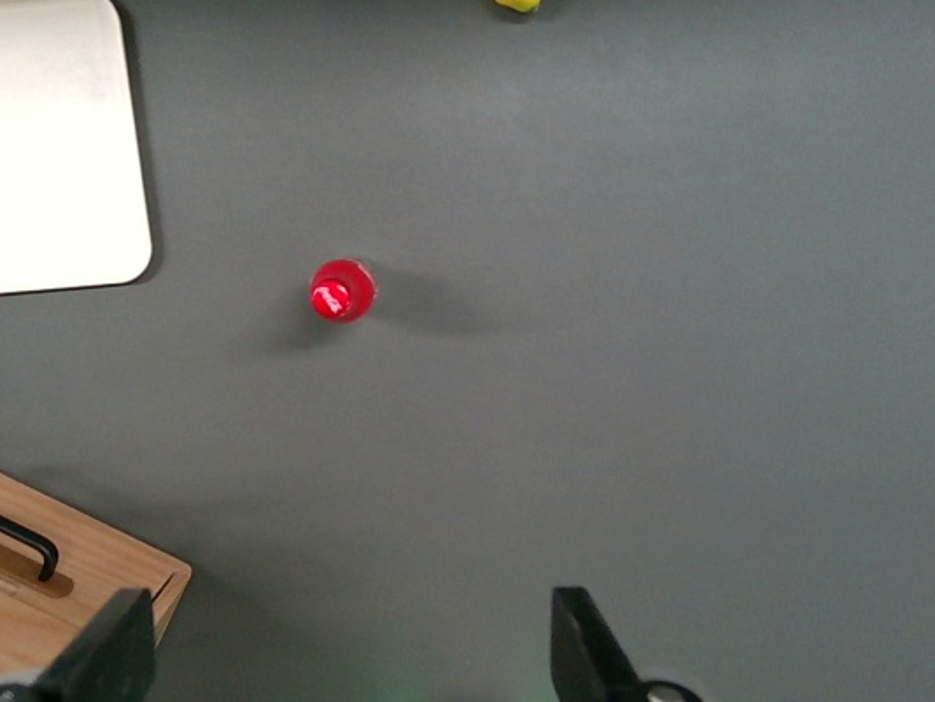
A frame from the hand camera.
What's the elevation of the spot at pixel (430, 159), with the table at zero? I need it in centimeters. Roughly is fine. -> about 0 centimeters
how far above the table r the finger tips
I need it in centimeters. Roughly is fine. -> about 52 centimeters
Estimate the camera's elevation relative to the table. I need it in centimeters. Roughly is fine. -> about 67 centimeters
